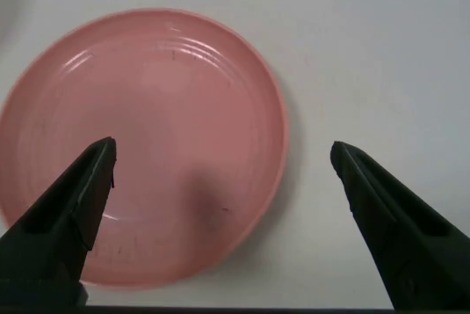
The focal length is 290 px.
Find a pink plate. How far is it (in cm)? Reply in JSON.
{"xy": [154, 80], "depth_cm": 20.8}
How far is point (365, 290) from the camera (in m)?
0.155
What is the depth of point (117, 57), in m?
0.213
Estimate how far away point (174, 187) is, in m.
0.180
